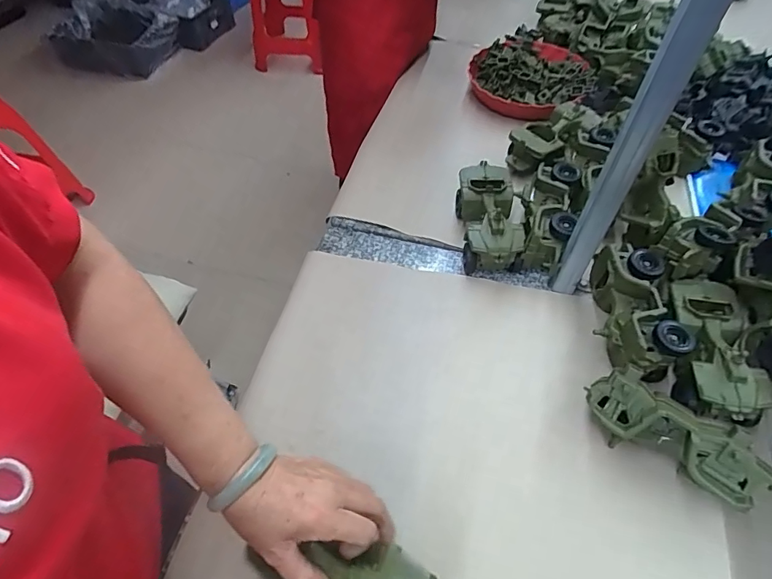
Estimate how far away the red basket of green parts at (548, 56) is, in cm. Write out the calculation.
Edges: (469, 85), (589, 69)
True span: about 24.2 cm
Span in pixels = sqrt((589 - 469)^2 + (85 - 69)^2) = 121 px
Focal length: about 470 px
Distance from the camera = focal length * true span / span in pixels = 470 * 24.2 / 121 = 94.0 cm
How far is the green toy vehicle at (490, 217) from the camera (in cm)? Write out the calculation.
Edges: (481, 161), (498, 271)
True span: about 16.7 cm
Span in pixels = sqrt((498 - 481)^2 + (271 - 161)^2) = 111 px
Distance from the camera = focal length * true span / span in pixels = 470 * 16.7 / 111 = 70.7 cm
